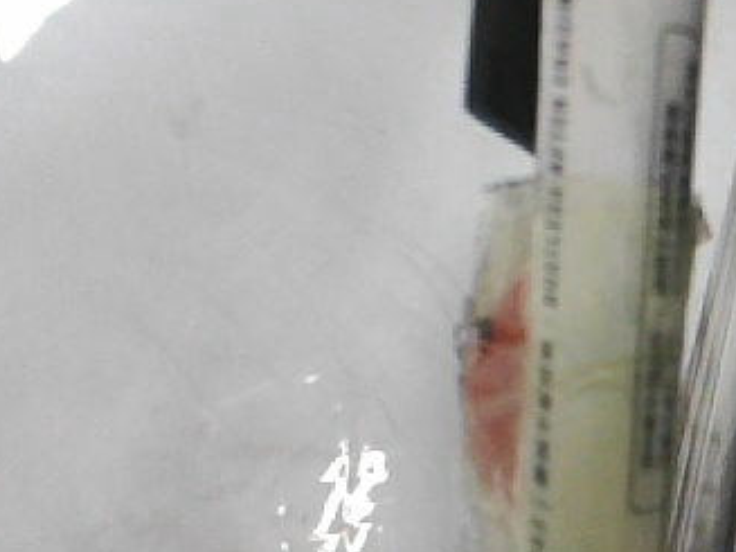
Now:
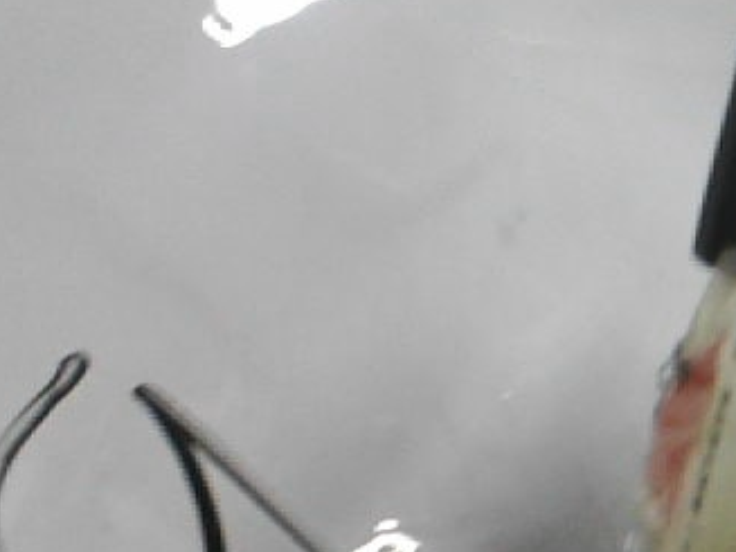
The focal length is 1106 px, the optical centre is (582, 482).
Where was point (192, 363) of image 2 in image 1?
out of view
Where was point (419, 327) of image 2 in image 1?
[98, 246]
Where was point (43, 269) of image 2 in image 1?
out of view
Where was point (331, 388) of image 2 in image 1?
[1, 334]
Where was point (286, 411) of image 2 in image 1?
out of view
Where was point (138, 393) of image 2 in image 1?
out of view
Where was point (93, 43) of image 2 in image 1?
out of view
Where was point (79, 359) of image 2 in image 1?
out of view
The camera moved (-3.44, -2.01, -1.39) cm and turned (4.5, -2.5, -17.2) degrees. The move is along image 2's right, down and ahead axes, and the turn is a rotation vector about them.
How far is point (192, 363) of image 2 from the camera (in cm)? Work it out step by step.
In image 1: out of view, so can't triangulate
Depth by eye: about 20.0 cm
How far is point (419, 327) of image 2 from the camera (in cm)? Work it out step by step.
In image 1: (98, 246)
Lens distortion: small
Corrected for the turn = (98, 246) rotated by (-4.5, 2.5, 17.2) degrees = (237, 217)
Disparity in x = 237 - 419 = -182 px
Pixels from centre = 237 - 582 = -345 px
Depth = (focal length * move right - pixels from centre * move ahead) / disparity = (1106 * (-3.44) - (-345) * (-1.39)) / (-182) = (-3804.64 - 479.55) / (-182) = -4284.19 / (-182) = 23.5 cm
